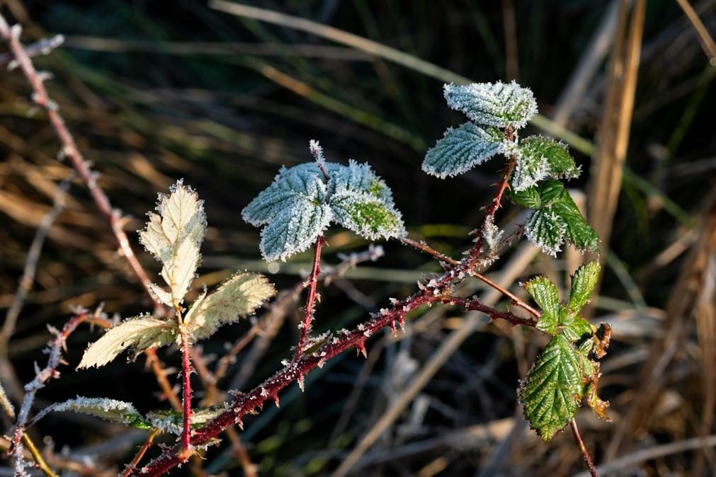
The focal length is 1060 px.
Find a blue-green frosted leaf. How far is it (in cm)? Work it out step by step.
Pixel: (100, 410)
Edge pixels: (45, 407), (148, 423)
Span in pixels = sqrt((148 - 45)**2 + (423 - 407)**2) = 104 px
Actual span ~ 4.2 cm
Depth = focal length * actual span / span in pixels = 1060 * 4.2 / 104 = 42.8 cm
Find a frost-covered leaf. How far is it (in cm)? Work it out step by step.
Pixel: (175, 239)
Edge pixels: (174, 306), (180, 180)
Span in pixels = sqrt((180 - 174)**2 + (306 - 180)**2) = 126 px
Actual span ~ 4.9 cm
Depth = focal length * actual span / span in pixels = 1060 * 4.9 / 126 = 41.2 cm
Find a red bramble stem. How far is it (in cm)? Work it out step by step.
Pixel: (309, 298)
Edge pixels: (298, 359), (321, 235)
Span in pixels = sqrt((321 - 298)**2 + (359 - 235)**2) = 126 px
Actual span ~ 5.0 cm
Depth = focal length * actual span / span in pixels = 1060 * 5.0 / 126 = 42.1 cm
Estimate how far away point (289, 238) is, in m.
0.410
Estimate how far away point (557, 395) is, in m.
0.409
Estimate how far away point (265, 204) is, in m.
0.436
